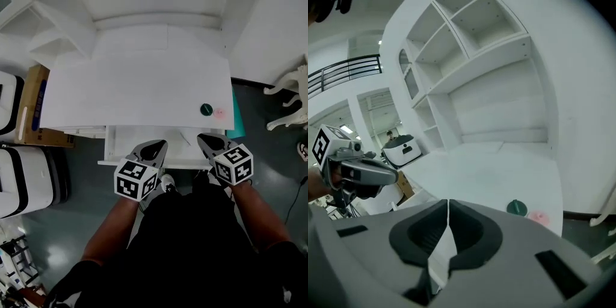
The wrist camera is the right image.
[request] ok so the green disc at 517,209 and point 448,90, which one is further away from the camera in this shot
[reply] point 448,90
[request] From the camera, how far is point 478,78 in centimetres? Number only.
[reply] 55.5
[request] What's the z-distance of point 500,199 from the camera in centimetres? Number only.
[reply] 26.1
